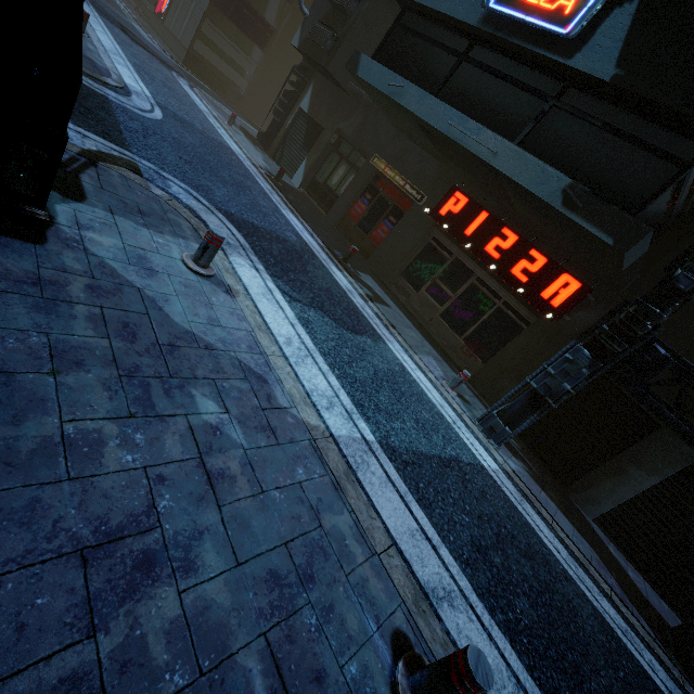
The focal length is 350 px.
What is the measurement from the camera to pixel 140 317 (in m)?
3.41

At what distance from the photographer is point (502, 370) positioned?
30.9 ft

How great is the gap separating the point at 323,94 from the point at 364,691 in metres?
17.9

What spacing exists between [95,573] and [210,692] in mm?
861

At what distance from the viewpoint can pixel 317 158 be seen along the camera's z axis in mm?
14547

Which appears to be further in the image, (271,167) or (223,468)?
(271,167)

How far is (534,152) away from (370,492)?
7281 mm

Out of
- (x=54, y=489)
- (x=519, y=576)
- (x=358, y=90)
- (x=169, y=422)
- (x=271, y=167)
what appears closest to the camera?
(x=54, y=489)

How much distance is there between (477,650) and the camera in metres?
2.33

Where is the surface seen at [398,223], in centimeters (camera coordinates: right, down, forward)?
(176, -420, 1184)

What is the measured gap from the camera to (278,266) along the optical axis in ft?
22.5

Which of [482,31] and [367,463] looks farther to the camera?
[482,31]

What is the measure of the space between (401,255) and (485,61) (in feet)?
17.2

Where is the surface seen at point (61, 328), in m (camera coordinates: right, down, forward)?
(-2.27, -0.15, 2.76)

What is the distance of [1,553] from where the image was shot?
5.48 feet

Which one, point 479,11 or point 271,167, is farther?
point 271,167

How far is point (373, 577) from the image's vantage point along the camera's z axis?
9.77 feet

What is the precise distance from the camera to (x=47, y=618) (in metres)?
1.62

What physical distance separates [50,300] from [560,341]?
972 centimetres

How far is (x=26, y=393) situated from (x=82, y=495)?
80 centimetres

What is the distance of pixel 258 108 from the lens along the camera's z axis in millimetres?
24656

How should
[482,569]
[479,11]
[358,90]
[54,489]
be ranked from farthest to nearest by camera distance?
[358,90] → [479,11] → [482,569] → [54,489]

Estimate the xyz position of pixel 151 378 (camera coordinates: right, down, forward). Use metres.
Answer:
(-1.67, 0.27, 2.96)
